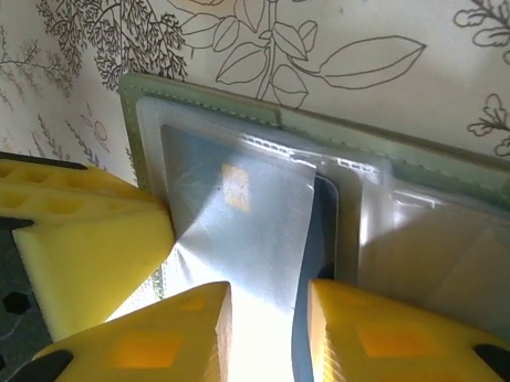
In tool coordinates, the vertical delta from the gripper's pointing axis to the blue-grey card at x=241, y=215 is 0.4 inches up.
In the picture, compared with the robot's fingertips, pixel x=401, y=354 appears lower.
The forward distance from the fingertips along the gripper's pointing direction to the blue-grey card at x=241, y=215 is 0.6 inches.
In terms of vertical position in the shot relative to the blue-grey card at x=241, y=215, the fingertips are further down.
